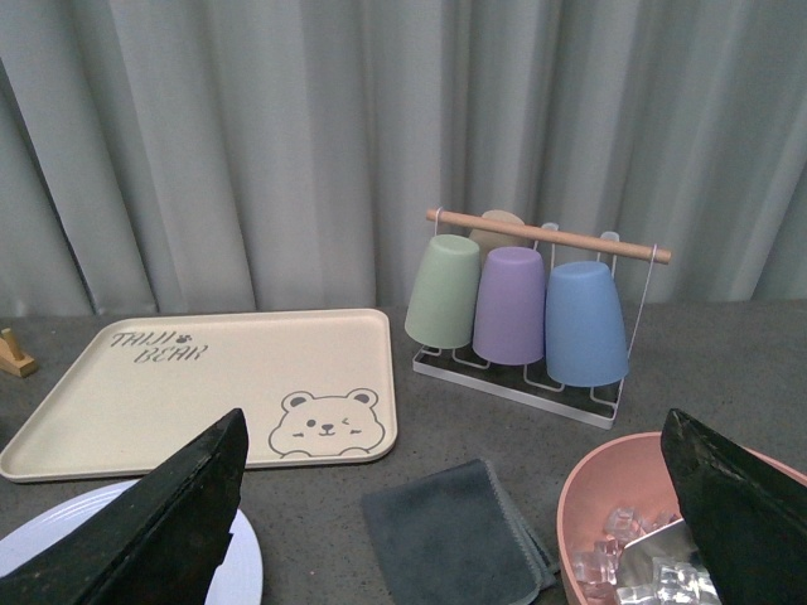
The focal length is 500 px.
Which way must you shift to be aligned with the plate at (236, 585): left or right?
left
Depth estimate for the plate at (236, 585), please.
0.358 m
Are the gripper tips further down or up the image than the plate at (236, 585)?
up
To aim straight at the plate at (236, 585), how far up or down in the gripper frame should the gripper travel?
0.282 m down
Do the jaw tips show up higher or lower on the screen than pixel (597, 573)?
higher
